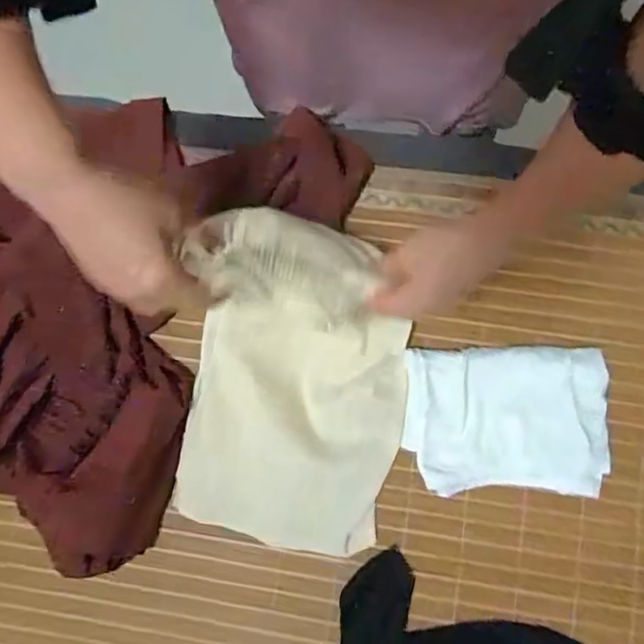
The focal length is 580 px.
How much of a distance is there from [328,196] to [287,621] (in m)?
0.456

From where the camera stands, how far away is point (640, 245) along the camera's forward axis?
0.632 metres

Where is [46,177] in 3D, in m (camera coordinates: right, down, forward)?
(-0.166, -0.087, 0.347)

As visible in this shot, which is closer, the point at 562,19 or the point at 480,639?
the point at 562,19

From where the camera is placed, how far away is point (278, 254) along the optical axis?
0.448 meters

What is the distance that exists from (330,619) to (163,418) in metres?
0.266

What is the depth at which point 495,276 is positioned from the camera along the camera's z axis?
2.124ft

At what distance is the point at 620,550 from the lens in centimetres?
58.7

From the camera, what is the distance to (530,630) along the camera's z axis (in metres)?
0.569

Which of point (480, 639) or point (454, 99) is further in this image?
point (454, 99)

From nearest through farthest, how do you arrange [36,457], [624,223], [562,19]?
[562,19]
[36,457]
[624,223]

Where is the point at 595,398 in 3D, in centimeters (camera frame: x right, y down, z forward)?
(27.2, 7.6, 57.3)

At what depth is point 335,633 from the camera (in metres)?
0.571

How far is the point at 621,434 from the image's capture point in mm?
608

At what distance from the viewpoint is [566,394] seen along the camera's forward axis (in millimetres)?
579

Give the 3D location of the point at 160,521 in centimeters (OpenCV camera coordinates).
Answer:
(-17.1, 21.2, 60.9)

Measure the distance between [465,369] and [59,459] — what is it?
418 millimetres

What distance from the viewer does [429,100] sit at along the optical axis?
0.668m

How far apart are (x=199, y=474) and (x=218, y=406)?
0.243 ft

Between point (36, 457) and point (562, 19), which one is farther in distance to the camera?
point (36, 457)

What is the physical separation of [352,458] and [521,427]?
17.5cm

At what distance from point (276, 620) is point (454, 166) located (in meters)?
0.563

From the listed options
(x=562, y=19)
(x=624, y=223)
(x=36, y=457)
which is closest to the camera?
(x=562, y=19)
